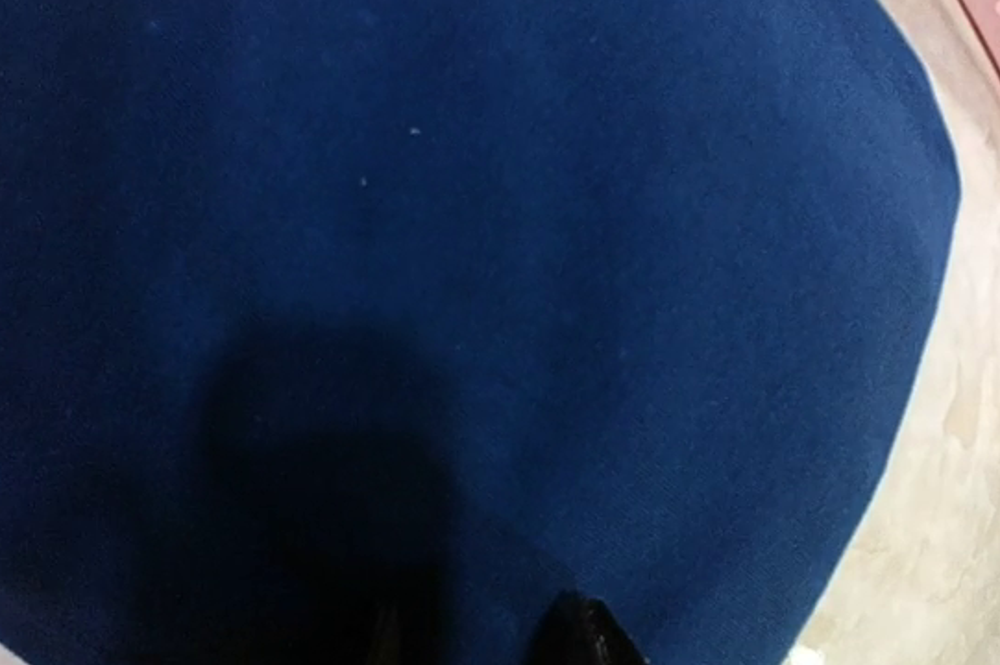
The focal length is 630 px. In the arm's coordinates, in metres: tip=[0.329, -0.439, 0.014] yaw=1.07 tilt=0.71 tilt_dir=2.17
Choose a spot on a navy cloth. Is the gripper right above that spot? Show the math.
Navy cloth: pixel (451, 241)
Where the gripper would land: (483, 629)
Gap right in the picture ~ -0.008 m
Gap up in the picture ~ 0.062 m
Picture right, in the arm's axes = (cos(yaw), sin(yaw)) = (cos(1.07), sin(1.07)) = (0.480, 0.877)
Picture up, in the arm's axes = (-sin(yaw), cos(yaw)) = (-0.877, 0.480)
Move = gap right * picture right + gap up * picture up = -0.008 * (0.480, 0.877) + 0.062 * (-0.877, 0.480) = (-0.058, 0.023) m
New position = tip + move = (0.329, -0.439) + (-0.058, 0.023) = (0.271, -0.416) m
Distance to move = sqrt((-0.058)**2 + 0.023**2) = 0.062 m
Lined up (within 0.02 m)? 0.062 >= 0.02, so no
